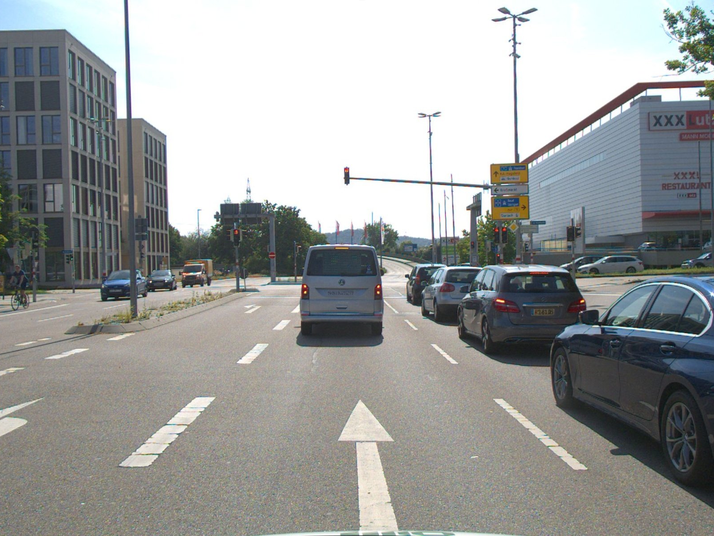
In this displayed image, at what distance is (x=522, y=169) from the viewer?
3777cm

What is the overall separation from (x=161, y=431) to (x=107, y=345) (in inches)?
316

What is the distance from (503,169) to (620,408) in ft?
104

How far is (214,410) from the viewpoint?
762cm

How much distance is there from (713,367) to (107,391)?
6.86 m

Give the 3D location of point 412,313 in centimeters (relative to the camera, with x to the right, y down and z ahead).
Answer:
(181, 141, 2342)

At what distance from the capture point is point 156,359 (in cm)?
1202

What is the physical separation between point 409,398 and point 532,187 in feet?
101

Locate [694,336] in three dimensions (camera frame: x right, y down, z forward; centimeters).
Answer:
(251, 48, 537)

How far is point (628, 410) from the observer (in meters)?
6.65

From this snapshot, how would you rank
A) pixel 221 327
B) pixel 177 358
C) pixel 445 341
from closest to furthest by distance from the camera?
pixel 177 358 < pixel 445 341 < pixel 221 327

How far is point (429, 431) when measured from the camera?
6870mm

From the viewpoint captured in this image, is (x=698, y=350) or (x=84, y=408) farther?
(x=84, y=408)

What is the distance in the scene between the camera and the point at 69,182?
78.1 m

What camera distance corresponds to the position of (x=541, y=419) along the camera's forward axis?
23.6 feet

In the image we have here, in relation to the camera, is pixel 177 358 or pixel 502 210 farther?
pixel 502 210

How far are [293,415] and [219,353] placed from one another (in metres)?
5.68

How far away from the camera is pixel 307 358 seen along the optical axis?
12192mm

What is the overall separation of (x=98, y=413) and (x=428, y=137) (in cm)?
5964

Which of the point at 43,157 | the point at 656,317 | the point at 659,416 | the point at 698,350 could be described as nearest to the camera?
the point at 698,350

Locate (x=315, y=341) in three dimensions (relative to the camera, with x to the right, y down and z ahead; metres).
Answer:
(-0.86, 1.45, 14.96)

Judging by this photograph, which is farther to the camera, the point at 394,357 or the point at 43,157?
the point at 43,157

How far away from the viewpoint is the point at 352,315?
15.6m
